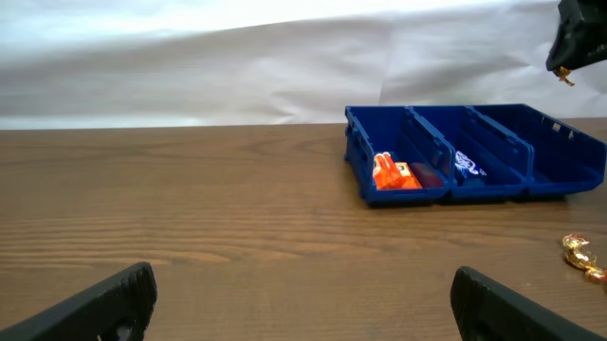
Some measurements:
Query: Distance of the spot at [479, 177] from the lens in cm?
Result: 41.2 cm.
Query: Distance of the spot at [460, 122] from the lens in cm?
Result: 47.9 cm.
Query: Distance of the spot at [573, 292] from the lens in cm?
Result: 28.9 cm.
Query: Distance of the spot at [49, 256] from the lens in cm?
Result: 31.9 cm.
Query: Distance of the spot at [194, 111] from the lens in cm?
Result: 57.7 cm.
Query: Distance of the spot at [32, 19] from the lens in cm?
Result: 48.9 cm.
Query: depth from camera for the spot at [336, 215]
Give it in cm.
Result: 38.0 cm.
